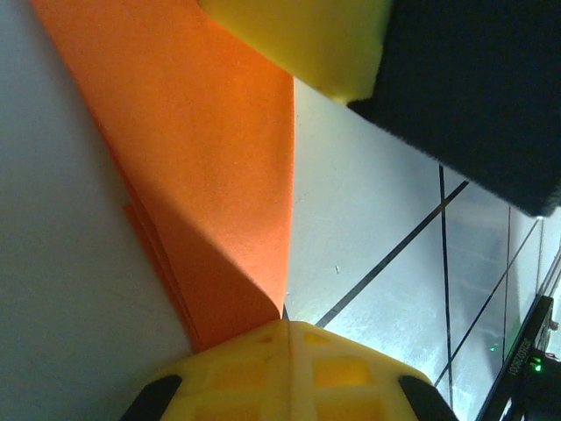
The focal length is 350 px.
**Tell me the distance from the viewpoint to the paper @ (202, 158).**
about 7.1 cm

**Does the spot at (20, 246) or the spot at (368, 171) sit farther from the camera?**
the spot at (368, 171)

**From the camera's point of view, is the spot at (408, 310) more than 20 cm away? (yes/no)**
no

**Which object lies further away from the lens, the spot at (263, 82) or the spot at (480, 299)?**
the spot at (480, 299)

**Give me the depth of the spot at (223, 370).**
about 6.9 cm

